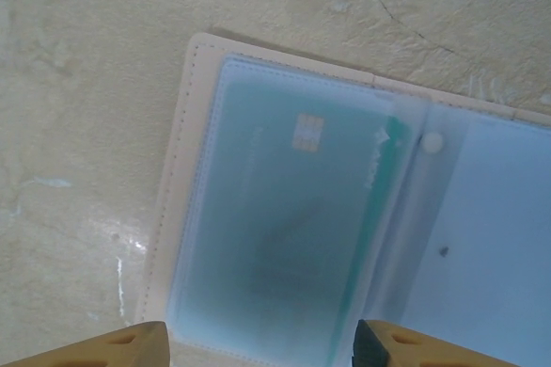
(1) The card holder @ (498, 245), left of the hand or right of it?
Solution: From what I can see, right.
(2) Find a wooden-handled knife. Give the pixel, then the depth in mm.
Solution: No wooden-handled knife in view, so I can't say.
